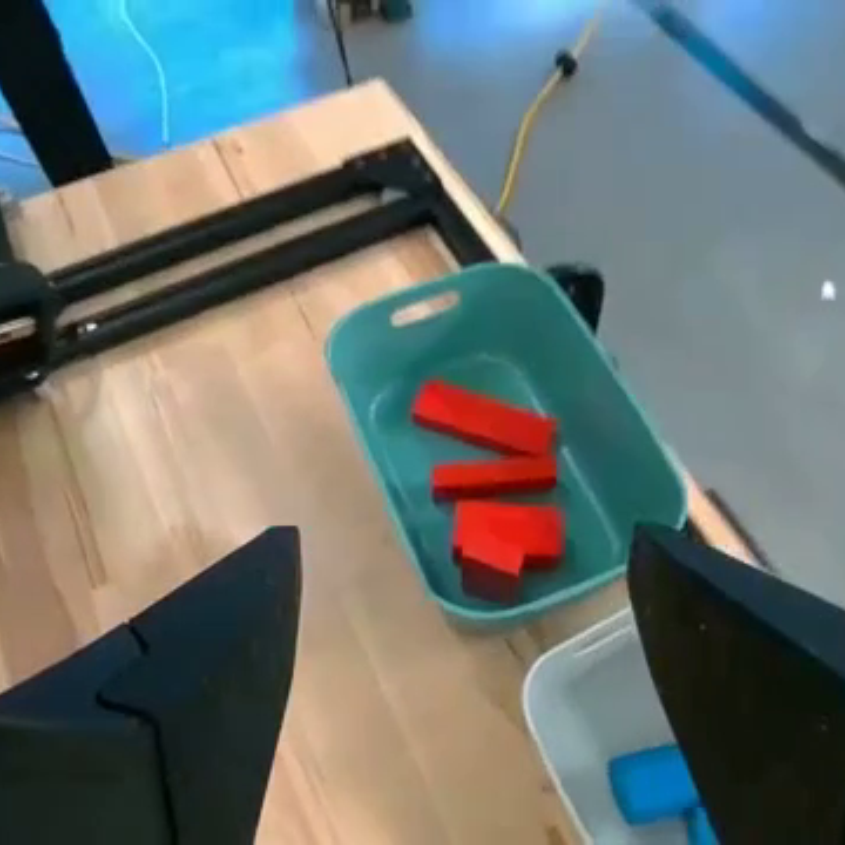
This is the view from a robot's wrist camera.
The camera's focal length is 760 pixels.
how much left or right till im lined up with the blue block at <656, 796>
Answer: Right: 0.11 m.
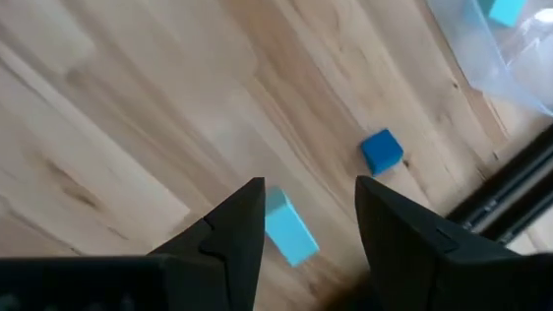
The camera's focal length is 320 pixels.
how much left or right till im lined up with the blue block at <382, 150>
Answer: Right: 0.08 m.
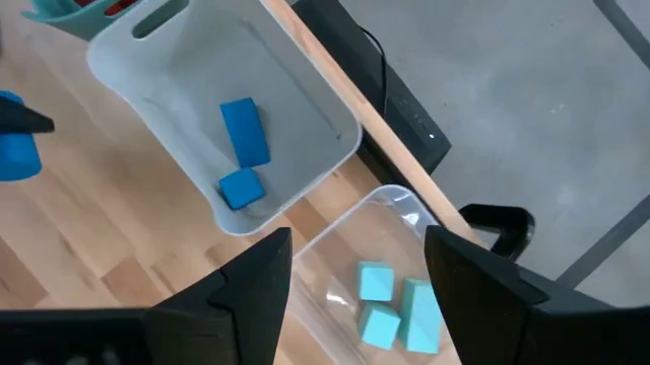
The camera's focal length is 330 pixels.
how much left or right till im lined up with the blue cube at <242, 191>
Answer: Left: 0.09 m.
